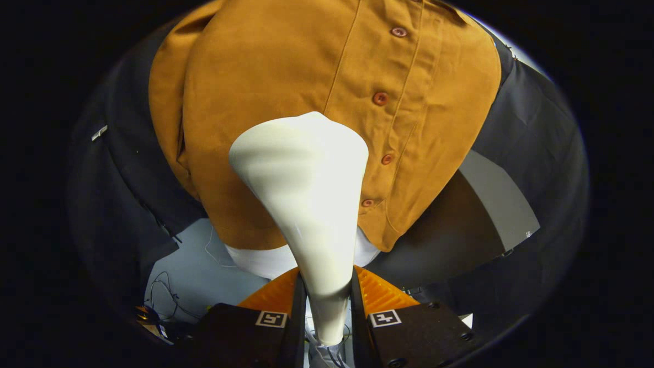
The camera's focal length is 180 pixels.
Prompt: Guess how far the pale floor @ (x=192, y=268) is from the lens. No need to be exact. Don't use digits.
Response: seventy-seven centimetres

Prompt: delta depth the mustard-brown buttoned shirt @ (x=314, y=86) vs the white garment steamer @ (x=308, y=191)? No need to be exact. Don't use digits.
Response: two centimetres

Prompt: How much more distant from the viewpoint is the spot at pixel (x=243, y=211) than the spot at pixel (x=281, y=90)? No need to be exact. Don't use digits.
Response: seven centimetres

